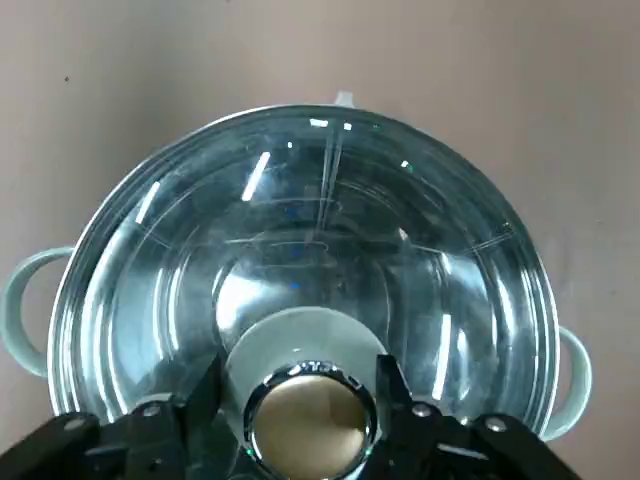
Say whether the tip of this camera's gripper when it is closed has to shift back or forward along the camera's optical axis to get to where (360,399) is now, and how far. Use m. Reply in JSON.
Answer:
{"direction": "back", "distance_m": 0.030}

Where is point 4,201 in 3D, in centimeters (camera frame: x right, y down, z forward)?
(-24.8, -3.5, 30.1)

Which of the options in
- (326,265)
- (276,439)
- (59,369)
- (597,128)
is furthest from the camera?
(597,128)

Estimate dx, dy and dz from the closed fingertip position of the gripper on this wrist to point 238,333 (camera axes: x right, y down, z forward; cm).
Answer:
(-4.5, 0.6, 9.2)

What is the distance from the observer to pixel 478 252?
20.1 cm

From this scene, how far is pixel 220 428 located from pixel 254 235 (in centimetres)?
11.0

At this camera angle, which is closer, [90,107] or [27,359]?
[27,359]

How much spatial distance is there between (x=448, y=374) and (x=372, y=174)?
0.12 m

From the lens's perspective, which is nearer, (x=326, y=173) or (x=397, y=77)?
(x=326, y=173)

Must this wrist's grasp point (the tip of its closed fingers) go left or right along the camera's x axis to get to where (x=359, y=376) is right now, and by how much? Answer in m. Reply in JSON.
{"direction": "right", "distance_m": 0.021}

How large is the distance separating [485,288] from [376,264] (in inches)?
2.56

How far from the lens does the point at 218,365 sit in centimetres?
14.3

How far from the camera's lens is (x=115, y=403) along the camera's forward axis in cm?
19.5

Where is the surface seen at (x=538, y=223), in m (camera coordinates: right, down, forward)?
(0.182, -0.019, 0.323)

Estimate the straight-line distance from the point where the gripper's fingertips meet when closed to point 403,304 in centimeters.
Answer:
9.8

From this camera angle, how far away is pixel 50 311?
30.6 centimetres

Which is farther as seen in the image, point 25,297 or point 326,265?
point 25,297

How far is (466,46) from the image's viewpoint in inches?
12.33

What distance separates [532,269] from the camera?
0.18 m

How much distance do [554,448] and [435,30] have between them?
0.37 metres

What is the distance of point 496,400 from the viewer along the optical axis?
19.8 centimetres

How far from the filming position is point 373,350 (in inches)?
5.72

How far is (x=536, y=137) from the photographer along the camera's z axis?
320mm

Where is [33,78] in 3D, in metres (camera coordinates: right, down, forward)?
(-0.223, -0.130, 0.298)

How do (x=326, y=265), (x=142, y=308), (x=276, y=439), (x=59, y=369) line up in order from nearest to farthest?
1. (x=276, y=439)
2. (x=59, y=369)
3. (x=142, y=308)
4. (x=326, y=265)

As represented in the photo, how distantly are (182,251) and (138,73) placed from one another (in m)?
0.18

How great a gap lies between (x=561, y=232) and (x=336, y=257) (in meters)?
0.21
